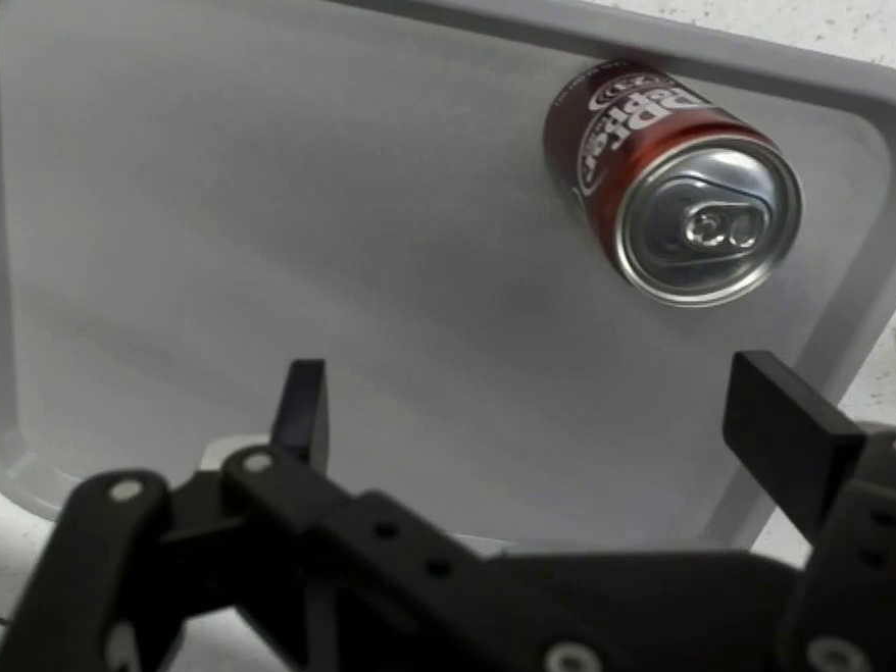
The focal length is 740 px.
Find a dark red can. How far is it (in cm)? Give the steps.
Position in the image: (636, 148)
Endpoints: (611, 264), (716, 107)
Apparent size = sqrt((716 - 611)^2 + (264 - 107)^2) = 189 px
True size: about 5.4 cm
Distance = focal length * true size / apparent size = 740 * 5.4 / 189 = 21.1 cm
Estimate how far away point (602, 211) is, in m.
0.226
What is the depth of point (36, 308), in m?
0.349
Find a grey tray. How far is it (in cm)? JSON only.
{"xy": [238, 199], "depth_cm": 32.3}
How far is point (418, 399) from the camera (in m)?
0.374
